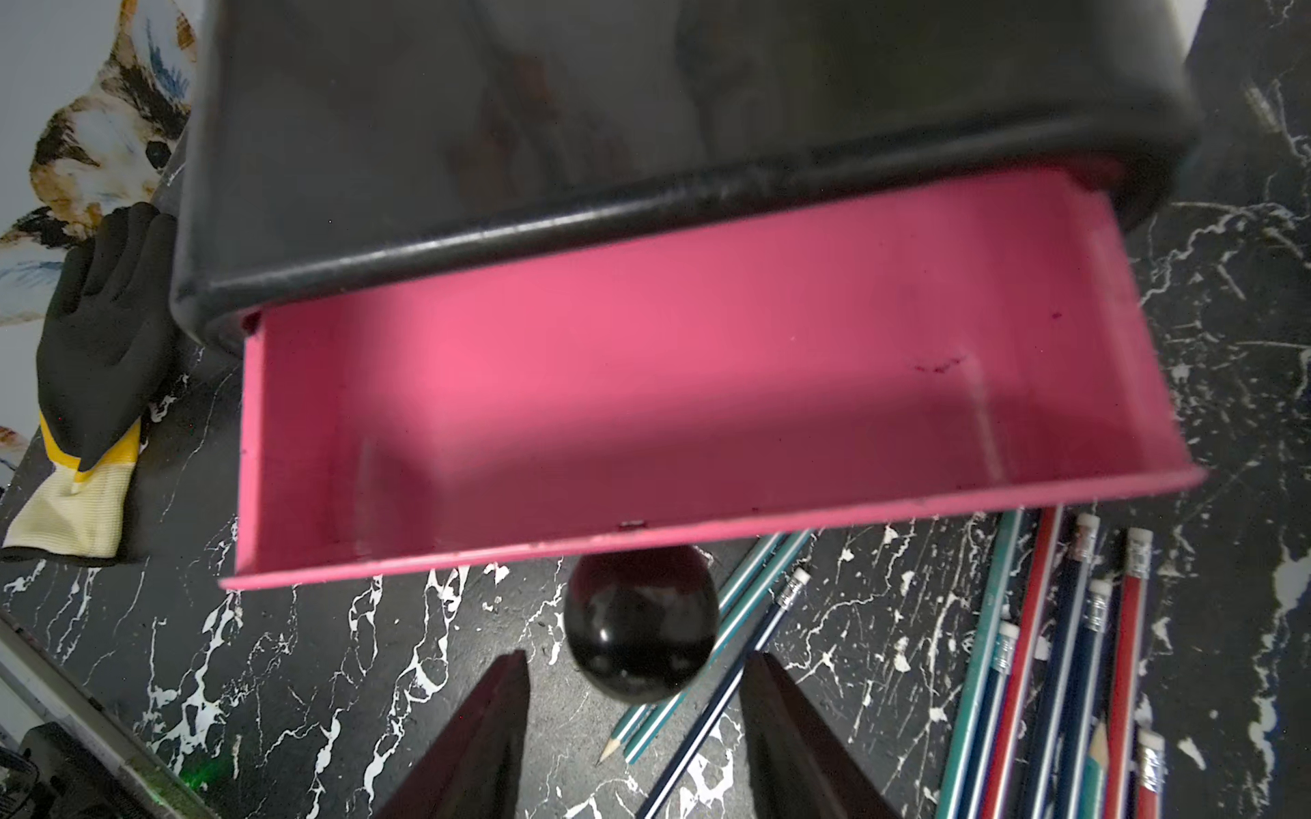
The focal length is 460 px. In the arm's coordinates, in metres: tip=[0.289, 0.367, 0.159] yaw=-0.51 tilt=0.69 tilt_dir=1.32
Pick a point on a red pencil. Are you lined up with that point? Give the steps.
Red pencil: pixel (1140, 538)
Spot straight below the gripper: (698, 581)
Gap right in the image ≈ 0.187 m
Gap up in the image ≈ 0.023 m
Image right, in the arm's axes = (cos(yaw), sin(yaw)) = (cos(-0.51), sin(-0.51)) = (0.873, -0.488)
Image up, in the arm's axes = (-sin(yaw), cos(yaw)) = (0.488, 0.873)
Move = gap right × image right + gap up × image up = 0.187 × (0.873, -0.488) + 0.023 × (0.488, 0.873) = (0.174, -0.071) m
New position = tip + move = (0.289, 0.367) + (0.174, -0.071) = (0.463, 0.296) m
Length of the move = √(0.174² + (-0.071)²) = 0.188 m
Lined up (within 0.02 m)? 0.188 ≥ 0.02, so no
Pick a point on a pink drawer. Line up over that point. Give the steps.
Pink drawer: pixel (881, 356)
Spot straight below the gripper: (698, 581)
Gap right in the image ≈ 0.054 m
Gap up in the image ≈ 0.065 m
Image right, in the arm's axes = (cos(yaw), sin(yaw)) = (cos(-0.51), sin(-0.51)) = (0.873, -0.488)
Image up, in the arm's axes = (-sin(yaw), cos(yaw)) = (0.488, 0.873)
Move = gap right × image right + gap up × image up = 0.054 × (0.873, -0.488) + 0.065 × (0.488, 0.873) = (0.079, 0.030) m
New position = tip + move = (0.289, 0.367) + (0.079, 0.030) = (0.368, 0.397) m
Length of the move = √(0.079² + 0.030²) = 0.085 m
Lined up before the move (within 0.02 m)? 0.085 ≥ 0.02, so no
